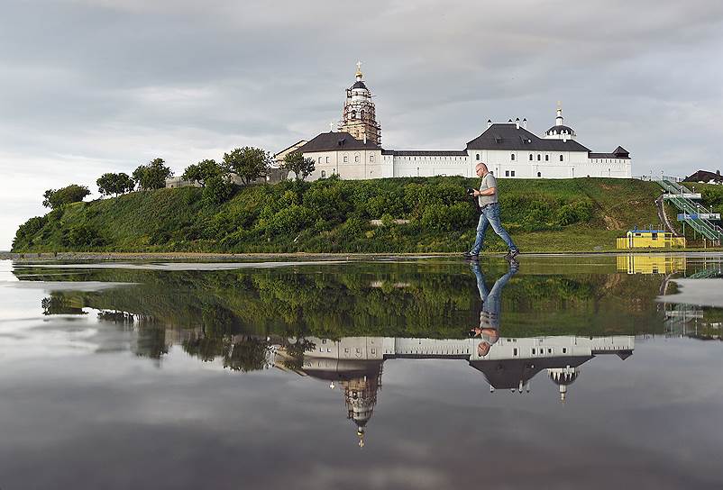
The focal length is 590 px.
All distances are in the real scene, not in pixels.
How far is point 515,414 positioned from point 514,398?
0.42 meters

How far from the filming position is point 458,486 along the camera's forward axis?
2.99 metres

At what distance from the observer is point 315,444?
11.8 ft

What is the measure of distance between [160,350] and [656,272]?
17926mm

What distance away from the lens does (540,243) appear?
53406 millimetres

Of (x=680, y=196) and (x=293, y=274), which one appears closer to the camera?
(x=293, y=274)

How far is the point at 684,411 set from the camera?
13.5ft

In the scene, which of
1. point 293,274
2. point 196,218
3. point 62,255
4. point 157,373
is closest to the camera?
point 157,373

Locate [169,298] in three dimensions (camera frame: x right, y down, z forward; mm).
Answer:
(-4190, 1168, 12750)

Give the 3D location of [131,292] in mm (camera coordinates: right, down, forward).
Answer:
(-5715, 1174, 14531)

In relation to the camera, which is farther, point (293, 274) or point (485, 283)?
point (293, 274)

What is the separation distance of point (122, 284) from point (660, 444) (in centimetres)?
1662

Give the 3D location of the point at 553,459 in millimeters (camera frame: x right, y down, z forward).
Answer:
(1085, 1212, 3301)

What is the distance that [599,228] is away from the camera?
2525 inches

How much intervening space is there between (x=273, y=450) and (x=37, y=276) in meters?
23.4

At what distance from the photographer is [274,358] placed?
6.20 metres

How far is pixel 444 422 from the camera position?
3.97 meters

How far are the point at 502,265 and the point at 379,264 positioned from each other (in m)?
6.70

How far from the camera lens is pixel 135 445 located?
362cm

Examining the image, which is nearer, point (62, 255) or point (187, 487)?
point (187, 487)

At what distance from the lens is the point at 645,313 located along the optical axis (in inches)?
362

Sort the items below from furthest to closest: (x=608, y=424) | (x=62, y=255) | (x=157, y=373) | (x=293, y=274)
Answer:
(x=62, y=255) > (x=293, y=274) > (x=157, y=373) > (x=608, y=424)

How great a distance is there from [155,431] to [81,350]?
3.50 meters
